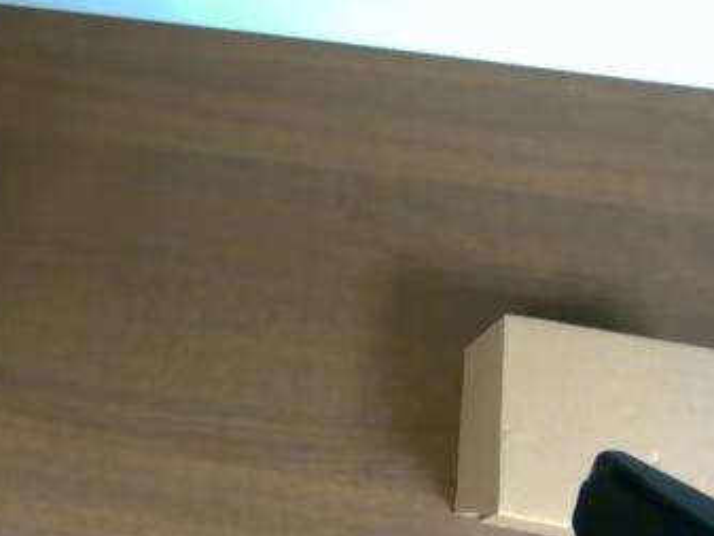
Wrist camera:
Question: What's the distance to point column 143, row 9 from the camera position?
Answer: approx. 67.8 cm

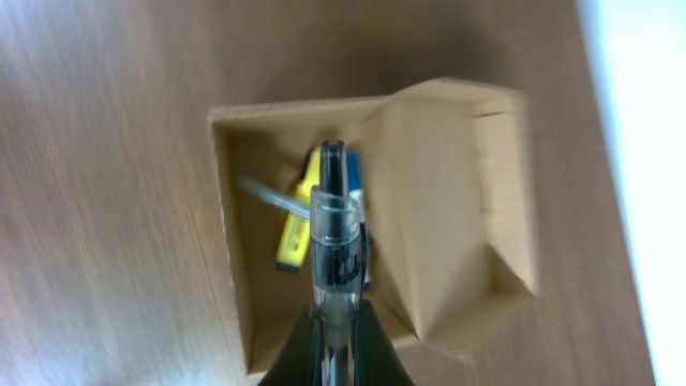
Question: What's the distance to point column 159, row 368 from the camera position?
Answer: approx. 33.3 cm

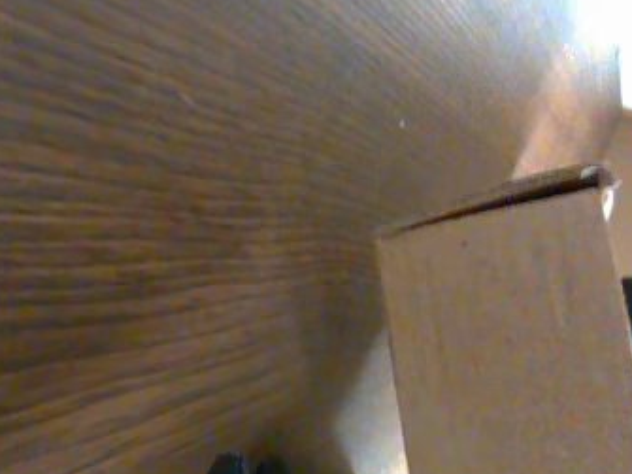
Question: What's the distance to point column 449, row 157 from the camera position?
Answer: approx. 24.7 cm

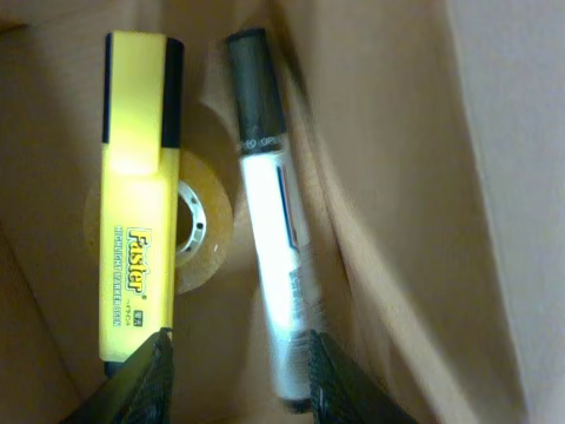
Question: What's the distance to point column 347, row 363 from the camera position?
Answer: approx. 7.6 cm

